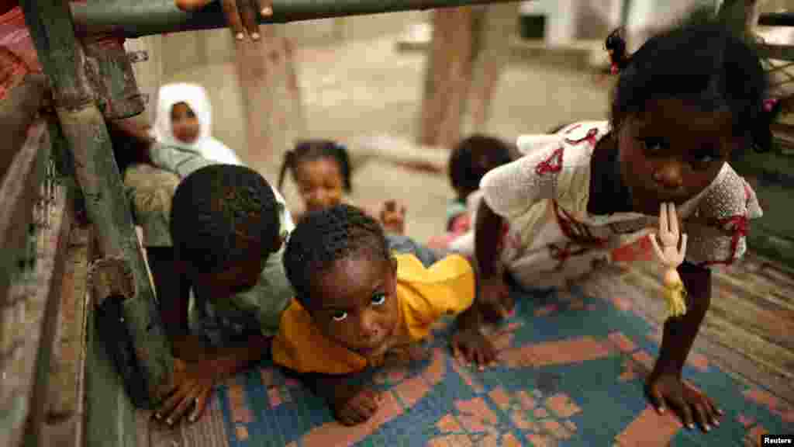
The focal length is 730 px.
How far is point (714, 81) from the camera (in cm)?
88.1
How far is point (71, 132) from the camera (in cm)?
89.1
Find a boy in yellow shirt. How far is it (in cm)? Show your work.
Pixel: (366, 306)
Opposite edges: (282, 314), (477, 306)
Apparent span = √((477 − 282)² + (314 − 306)²) = 195 px
True span ≈ 29.0 cm
Distance from the camera = focal length × true span ÷ apparent span = 730 × 29.0 ÷ 195 = 108.6 cm
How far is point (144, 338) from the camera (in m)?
1.028
